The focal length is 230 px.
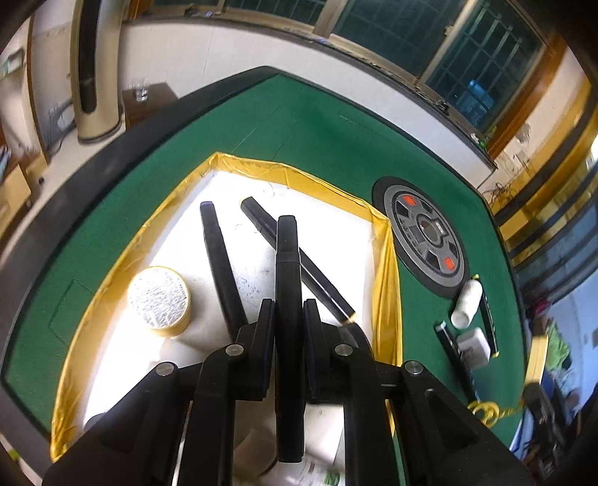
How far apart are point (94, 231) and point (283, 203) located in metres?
0.178

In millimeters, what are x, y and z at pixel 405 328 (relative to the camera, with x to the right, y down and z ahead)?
(120, 83, 203)

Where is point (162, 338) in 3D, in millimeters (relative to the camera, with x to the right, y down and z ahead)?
(-83, 60, 128)

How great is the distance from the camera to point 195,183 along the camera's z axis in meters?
0.185

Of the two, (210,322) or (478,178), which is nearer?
(210,322)

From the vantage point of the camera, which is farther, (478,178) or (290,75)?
(478,178)

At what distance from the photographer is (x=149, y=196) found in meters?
0.186

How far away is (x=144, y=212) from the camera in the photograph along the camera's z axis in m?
0.176

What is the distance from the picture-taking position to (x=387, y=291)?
17.4 centimetres

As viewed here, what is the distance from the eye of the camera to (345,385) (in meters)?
0.065

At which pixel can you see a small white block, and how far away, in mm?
[472, 347], 184 mm

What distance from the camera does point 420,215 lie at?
329 mm

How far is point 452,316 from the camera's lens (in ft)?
0.751

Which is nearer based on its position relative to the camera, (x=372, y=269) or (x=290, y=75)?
(x=372, y=269)

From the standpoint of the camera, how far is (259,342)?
0.084m

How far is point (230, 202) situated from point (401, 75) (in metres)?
1.418

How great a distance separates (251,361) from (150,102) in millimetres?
1101

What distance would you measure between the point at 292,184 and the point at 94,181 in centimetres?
20.3

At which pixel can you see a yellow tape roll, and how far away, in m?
(159, 299), 0.115 m

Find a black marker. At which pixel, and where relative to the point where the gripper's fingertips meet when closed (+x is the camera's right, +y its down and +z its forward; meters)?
[286, 242], offset (0.000, -0.038, 0.011)
